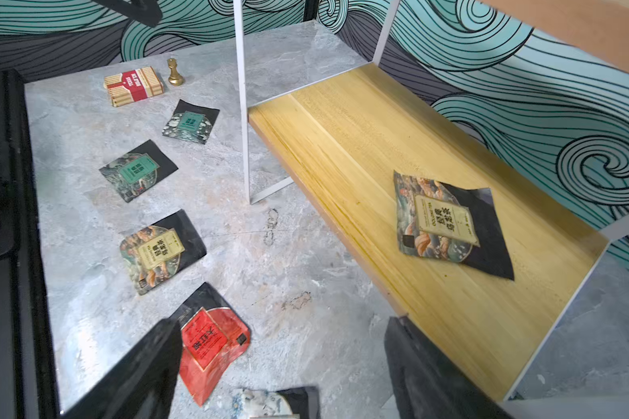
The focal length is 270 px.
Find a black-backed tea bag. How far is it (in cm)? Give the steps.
Position in the image: (192, 121)
Endpoints: (171, 117), (212, 128)
Size in the image = sqrt((212 - 171)^2 + (128 - 117)^2) = 42 px
Real size: about 7.7 cm
Distance from the camera = focal length * real size / size in the image = 270 * 7.7 / 42 = 49.5 cm
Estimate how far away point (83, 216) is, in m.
0.375
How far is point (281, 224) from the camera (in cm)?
39.1
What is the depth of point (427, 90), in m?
0.594
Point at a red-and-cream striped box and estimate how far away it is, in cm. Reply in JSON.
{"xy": [131, 86], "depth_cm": 51.4}
